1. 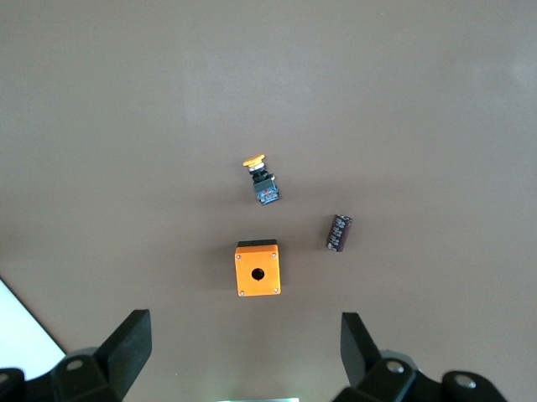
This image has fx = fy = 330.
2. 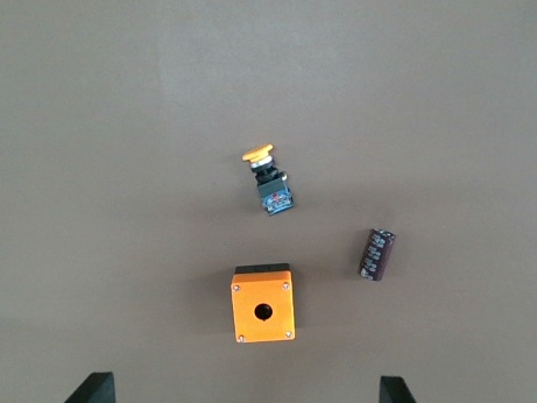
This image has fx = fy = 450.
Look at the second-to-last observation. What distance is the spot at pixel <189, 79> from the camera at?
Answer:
52.9 centimetres
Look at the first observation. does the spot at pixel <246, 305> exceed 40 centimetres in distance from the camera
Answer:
yes
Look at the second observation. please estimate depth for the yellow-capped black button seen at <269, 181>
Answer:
54.3 centimetres
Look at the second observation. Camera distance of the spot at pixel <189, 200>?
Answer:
57.3 centimetres
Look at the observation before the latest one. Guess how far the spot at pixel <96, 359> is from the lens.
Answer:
11.2 centimetres
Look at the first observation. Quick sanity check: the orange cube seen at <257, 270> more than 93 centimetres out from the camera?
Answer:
no
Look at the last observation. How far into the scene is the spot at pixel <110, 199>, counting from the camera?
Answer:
57.3 centimetres
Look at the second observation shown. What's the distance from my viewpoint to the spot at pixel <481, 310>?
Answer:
59.7 centimetres
